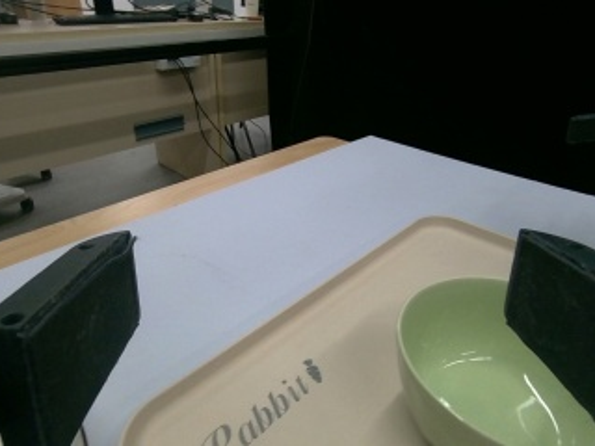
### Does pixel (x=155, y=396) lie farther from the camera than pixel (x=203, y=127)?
no

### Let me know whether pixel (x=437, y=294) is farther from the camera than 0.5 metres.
no

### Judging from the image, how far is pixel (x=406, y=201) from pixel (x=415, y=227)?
roughly 0.078 metres

